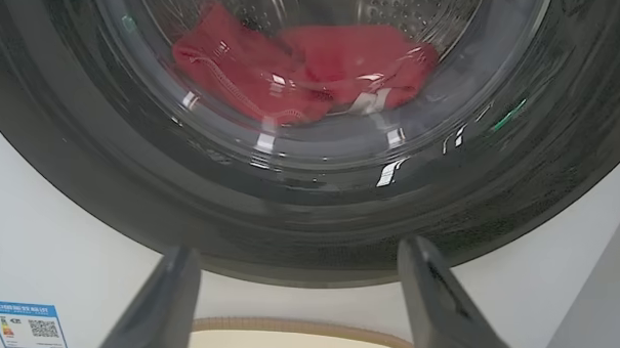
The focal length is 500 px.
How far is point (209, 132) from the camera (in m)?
0.379
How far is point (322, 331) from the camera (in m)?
0.478
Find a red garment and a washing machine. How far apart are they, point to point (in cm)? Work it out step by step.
Red garment: pixel (302, 73), depth ~ 43.7 cm
Washing machine: pixel (285, 37), depth ~ 44.0 cm
Offset across the image ~ 3.6 cm
Depth offset = 44.0 - 43.7 = 0.3 cm
Straight-line distance = sqrt(offset across the image**2 + depth offset**2) = sqrt(3.6**2 + 0.3**2) = 3.6 cm
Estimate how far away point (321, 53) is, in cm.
43.9
